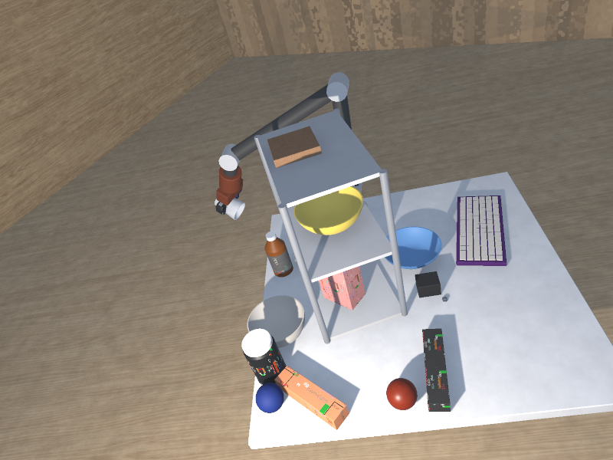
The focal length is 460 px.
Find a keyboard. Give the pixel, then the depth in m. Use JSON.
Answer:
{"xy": [480, 231], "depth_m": 1.350}

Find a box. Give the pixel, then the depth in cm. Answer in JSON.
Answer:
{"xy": [435, 371], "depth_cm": 102.8}

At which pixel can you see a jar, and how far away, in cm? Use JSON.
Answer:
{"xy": [263, 355], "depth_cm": 105.9}

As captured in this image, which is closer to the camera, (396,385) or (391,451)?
(396,385)

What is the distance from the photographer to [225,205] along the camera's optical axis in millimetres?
1539

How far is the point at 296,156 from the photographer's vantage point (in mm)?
1025

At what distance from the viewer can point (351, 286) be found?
1203 mm

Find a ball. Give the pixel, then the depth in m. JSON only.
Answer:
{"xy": [270, 398], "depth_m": 1.042}

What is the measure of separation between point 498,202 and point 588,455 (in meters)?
0.836

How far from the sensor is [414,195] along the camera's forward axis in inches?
62.01

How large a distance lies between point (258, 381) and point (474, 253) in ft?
2.237

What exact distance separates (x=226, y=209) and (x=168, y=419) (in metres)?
0.930

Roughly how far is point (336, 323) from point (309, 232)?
0.254m

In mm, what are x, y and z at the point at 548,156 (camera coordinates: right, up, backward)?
(1363, 413, -2595)

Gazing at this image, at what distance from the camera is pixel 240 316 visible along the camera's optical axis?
2217 mm

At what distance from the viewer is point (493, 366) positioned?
3.417 ft

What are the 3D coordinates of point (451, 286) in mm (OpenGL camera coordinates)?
(391, -152, -1240)

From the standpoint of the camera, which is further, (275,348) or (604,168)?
(604,168)

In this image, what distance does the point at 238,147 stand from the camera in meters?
1.369

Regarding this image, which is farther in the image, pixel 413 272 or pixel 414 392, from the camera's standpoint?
pixel 413 272

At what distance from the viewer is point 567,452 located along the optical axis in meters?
1.452
